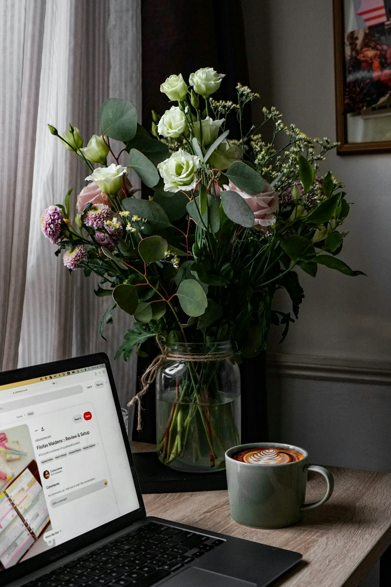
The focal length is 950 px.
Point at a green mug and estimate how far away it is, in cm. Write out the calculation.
Pixel: (271, 488)
Opposite edges: (228, 488), (333, 487)
Size in pixels = √((333 - 228)² + (488 - 487)²) = 105 px
Physical size ≈ 12.5 cm
Distance = focal length × physical size / size in pixels = 950 × 12.5 / 105 = 113.1 cm
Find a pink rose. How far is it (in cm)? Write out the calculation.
Pixel: (99, 195)
Opposite edges: (77, 199), (137, 189)
Size in pixels = √((137 - 77)² + (199 - 189)²) = 61 px
Physical size ≈ 8.0 cm
Distance = focal length × physical size / size in pixels = 950 × 8.0 / 61 = 124.6 cm
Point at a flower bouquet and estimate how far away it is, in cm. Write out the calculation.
Pixel: (199, 246)
Opposite edges: (196, 467), (202, 70)
Size in pixels = √((202 - 196)² + (467 - 70)²) = 397 px
Physical size ≈ 52.5 cm
Distance = focal length × physical size / size in pixels = 950 × 52.5 / 397 = 125.6 cm
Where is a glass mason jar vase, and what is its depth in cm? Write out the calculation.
Pixel: (197, 406)
Opposite edges: (192, 470), (203, 343)
Size in pixels = √((203 - 192)² + (470 - 343)²) = 127 px
Physical size ≈ 17.1 cm
Distance = focal length × physical size / size in pixels = 950 × 17.1 / 127 = 127.9 cm
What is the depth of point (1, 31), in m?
1.321
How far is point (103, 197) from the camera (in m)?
1.256
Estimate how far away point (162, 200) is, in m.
1.269
